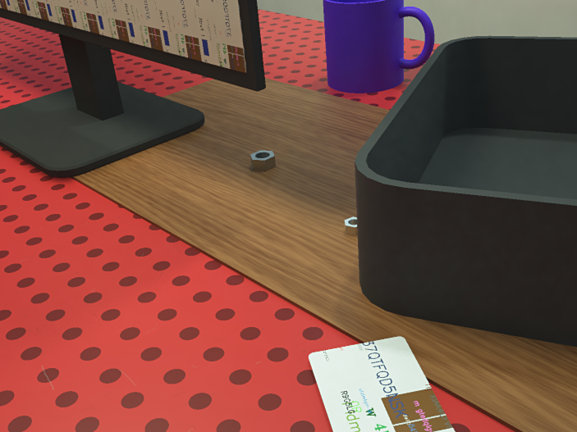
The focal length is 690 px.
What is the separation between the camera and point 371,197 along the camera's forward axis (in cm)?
37.2

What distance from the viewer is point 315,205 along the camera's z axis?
0.52 m

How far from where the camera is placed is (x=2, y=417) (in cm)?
35.3

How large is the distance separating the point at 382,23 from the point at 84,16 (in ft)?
0.96

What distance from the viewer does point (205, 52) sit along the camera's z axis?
49.4cm

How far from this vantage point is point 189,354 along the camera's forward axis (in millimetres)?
385

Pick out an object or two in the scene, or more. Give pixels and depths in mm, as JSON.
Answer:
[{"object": "mug", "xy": [369, 38], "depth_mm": 707}, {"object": "nut", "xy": [263, 161], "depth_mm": 576}, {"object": "monitor", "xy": [130, 24], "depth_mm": 558}]

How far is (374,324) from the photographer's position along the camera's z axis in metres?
0.39

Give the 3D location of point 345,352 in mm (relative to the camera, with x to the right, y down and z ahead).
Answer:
(31, 74, 370)

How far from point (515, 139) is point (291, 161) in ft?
0.62

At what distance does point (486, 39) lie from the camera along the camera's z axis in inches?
22.67

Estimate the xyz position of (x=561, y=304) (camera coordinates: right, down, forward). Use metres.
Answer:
(0.139, 0.045, 0.352)

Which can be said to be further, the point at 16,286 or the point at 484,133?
the point at 484,133

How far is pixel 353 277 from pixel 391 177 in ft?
0.24

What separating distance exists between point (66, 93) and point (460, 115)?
44.5cm

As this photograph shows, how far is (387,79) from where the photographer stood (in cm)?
73.4

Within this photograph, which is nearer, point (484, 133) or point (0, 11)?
point (484, 133)

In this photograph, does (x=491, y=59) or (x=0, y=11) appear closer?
(x=491, y=59)
